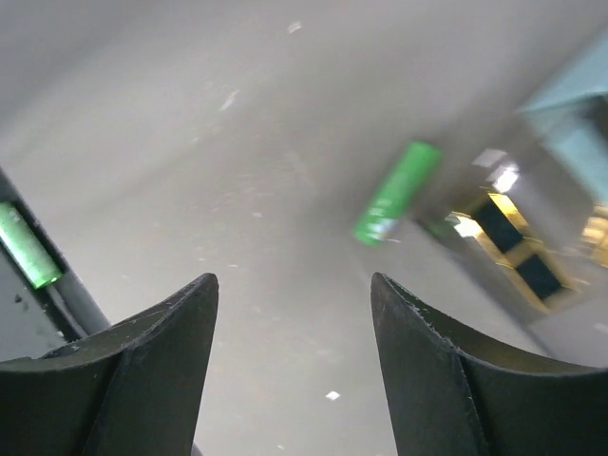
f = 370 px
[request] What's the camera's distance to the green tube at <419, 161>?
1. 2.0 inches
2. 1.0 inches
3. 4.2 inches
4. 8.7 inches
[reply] 4.
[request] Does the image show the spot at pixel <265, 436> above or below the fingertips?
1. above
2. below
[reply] 2.
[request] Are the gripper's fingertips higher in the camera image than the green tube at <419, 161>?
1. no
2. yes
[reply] 1.
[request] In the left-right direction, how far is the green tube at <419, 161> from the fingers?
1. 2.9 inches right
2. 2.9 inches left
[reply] 1.
